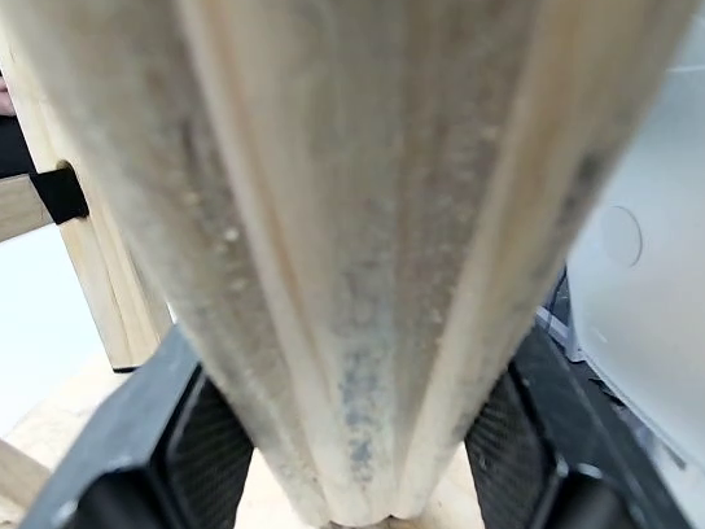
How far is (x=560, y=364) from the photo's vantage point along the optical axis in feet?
0.195

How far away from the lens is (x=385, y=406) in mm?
60

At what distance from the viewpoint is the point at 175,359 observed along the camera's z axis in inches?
2.50

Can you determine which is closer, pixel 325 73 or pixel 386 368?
pixel 325 73

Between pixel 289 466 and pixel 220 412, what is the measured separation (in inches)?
0.77

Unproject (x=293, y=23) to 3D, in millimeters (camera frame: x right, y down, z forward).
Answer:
(-5, -19, 32)

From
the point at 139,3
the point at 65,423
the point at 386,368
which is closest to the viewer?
the point at 139,3

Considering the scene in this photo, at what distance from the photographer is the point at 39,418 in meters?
0.198

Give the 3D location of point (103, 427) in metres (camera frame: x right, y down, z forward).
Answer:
(-0.035, 0.023, 0.057)

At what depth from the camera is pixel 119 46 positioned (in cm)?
3.3

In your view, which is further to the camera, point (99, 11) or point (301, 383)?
point (301, 383)

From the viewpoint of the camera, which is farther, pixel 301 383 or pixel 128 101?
pixel 301 383

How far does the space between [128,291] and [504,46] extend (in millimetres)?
194

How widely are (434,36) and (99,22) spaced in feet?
0.087

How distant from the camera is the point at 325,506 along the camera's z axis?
3.35 inches

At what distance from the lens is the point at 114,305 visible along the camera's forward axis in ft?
0.615

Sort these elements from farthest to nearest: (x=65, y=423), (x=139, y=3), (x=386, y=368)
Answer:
(x=65, y=423) > (x=386, y=368) > (x=139, y=3)

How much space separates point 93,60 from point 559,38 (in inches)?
1.53

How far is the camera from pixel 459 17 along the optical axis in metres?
0.031

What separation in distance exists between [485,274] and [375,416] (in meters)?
0.030

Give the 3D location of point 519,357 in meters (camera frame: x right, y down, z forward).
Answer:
(0.026, 0.015, 0.060)

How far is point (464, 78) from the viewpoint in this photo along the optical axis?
1.35 inches
